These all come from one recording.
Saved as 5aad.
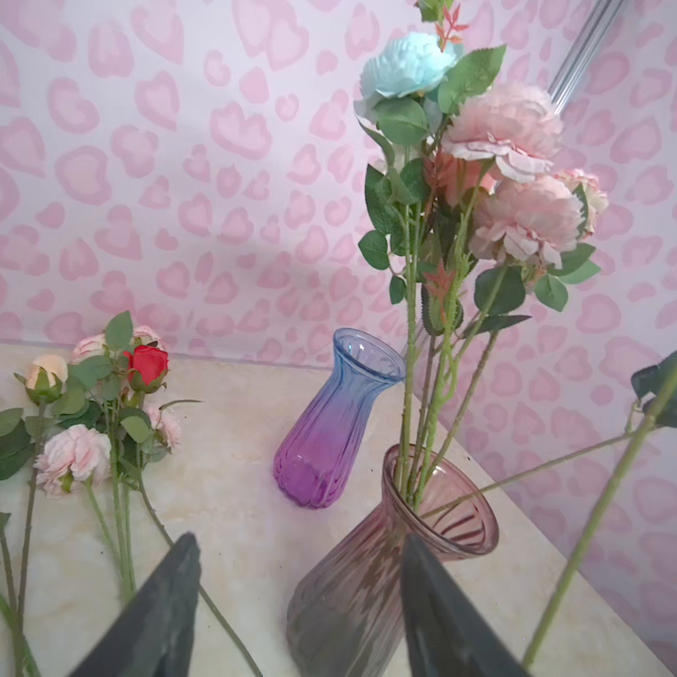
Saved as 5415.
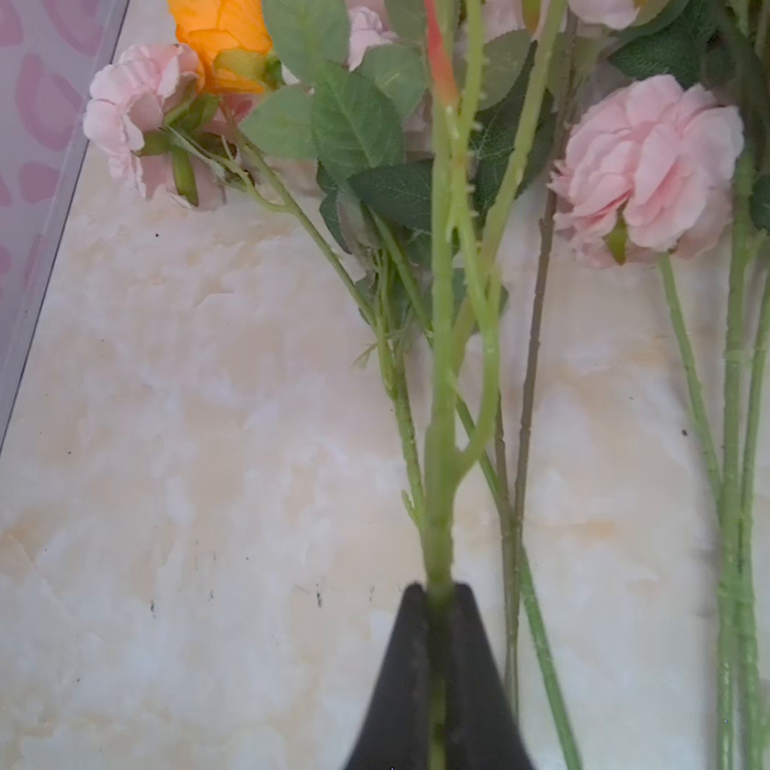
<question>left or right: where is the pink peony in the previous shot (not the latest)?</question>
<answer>right</answer>
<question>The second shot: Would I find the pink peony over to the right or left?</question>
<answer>left</answer>
